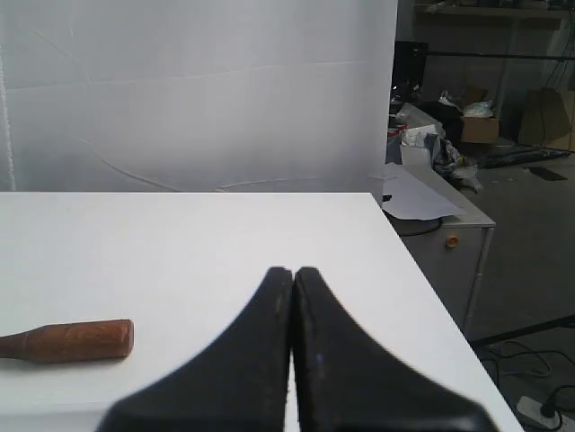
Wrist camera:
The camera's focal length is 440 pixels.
Operator: Does the camera see the surface at (315, 225) from a shorter distance than the surface at (307, 70)?
Robot: yes
Operator: Does the camera see the surface at (404, 76) from a shorter distance than the surface at (164, 243)?
Robot: no
Operator: Does the camera see the surface at (391, 263) from a shorter distance than the surface at (416, 55)?
Robot: yes
Operator: What depth does the camera see the surface at (43, 229) at in cm? Round it. Tell me briefly.
Robot: Close to 58 cm.
Operator: The surface at (307, 70) is how far from the surface at (164, 243) in cm? Round it. Tell me briefly.
Robot: About 38 cm apart.
